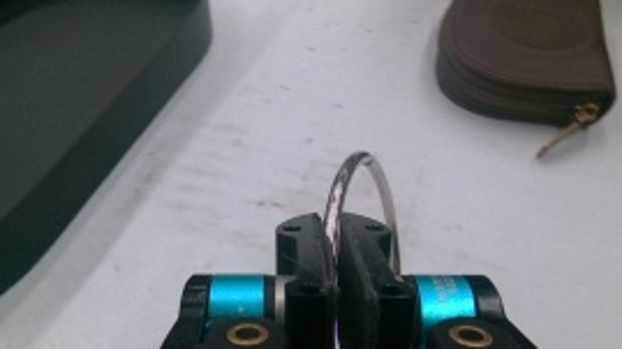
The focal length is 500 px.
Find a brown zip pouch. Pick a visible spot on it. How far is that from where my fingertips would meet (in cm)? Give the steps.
Where the fingertips would meet: at (327, 285), depth: about 11.4 cm
Brown zip pouch: at (523, 65), depth: about 24.5 cm
Forward = object depth - fingertip depth = 24.5 - 11.4 = 13.1 cm
Right of the fingertips: about 10.8 cm
Down from the fingertips: about -9.9 cm
Distance = sqrt(forward^2 + right^2 + down^2) = sqrt(13.1^2 + 10.8^2 + (-9.9)^2) = 19.7 cm
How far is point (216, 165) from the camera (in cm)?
23.8
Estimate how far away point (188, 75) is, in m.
0.28
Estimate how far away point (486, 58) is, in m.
0.25
